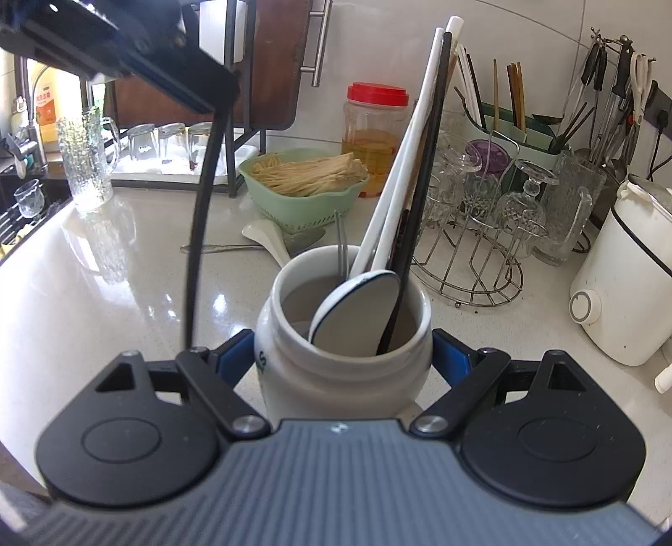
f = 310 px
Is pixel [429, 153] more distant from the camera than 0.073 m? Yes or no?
Yes

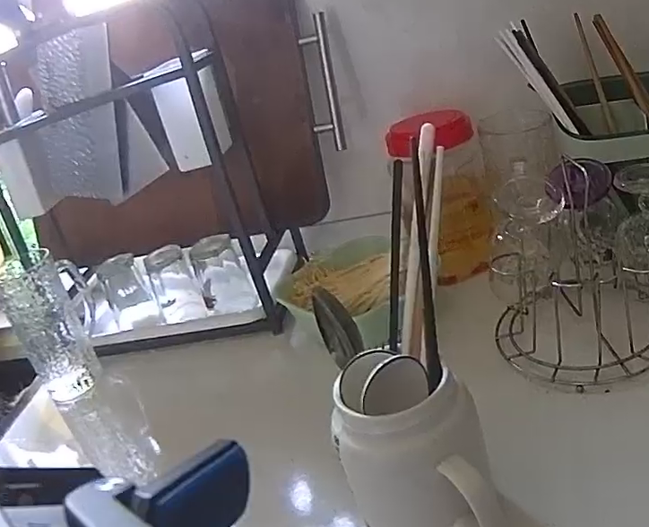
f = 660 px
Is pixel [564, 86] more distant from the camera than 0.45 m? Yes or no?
Yes

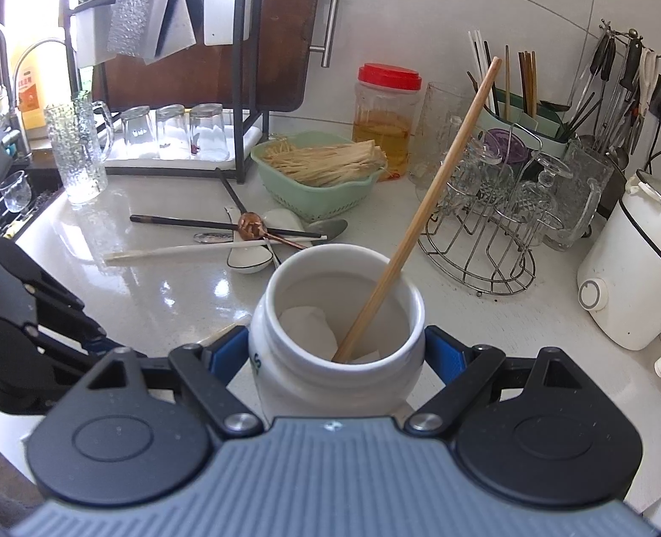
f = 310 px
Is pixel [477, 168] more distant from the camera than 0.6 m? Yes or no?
No

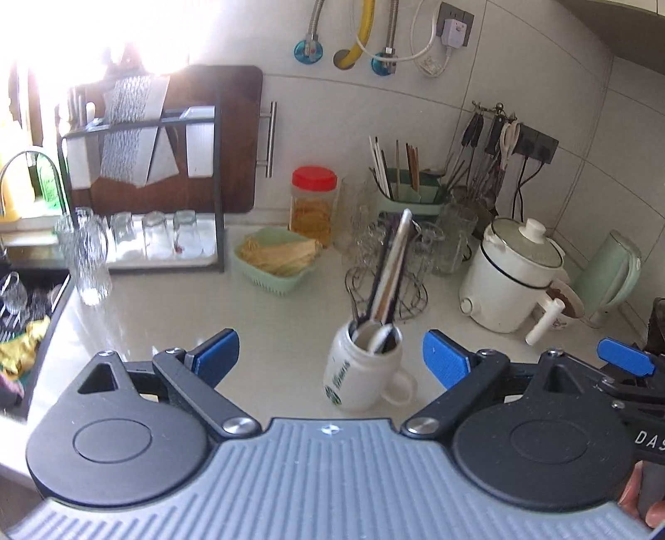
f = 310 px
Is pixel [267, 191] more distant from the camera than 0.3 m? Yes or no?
Yes

